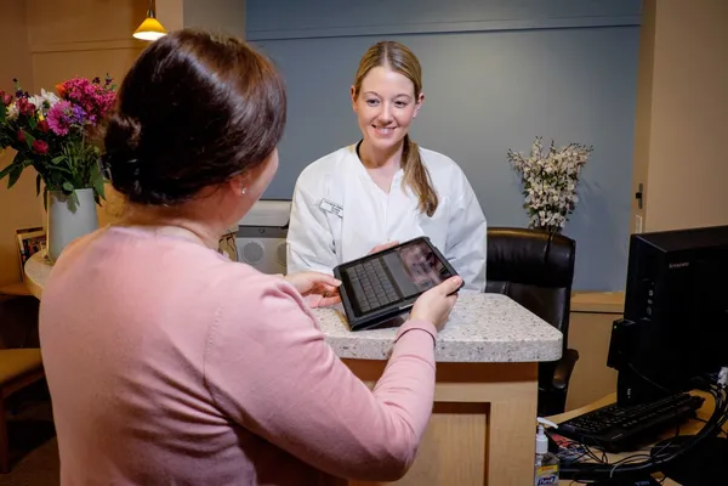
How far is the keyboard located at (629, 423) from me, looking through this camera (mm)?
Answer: 1960 millimeters
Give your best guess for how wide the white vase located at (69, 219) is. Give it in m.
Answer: 0.162 meters
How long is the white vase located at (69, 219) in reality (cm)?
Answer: 26.5 centimeters
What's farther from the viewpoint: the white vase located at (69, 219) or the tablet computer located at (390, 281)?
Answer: The white vase
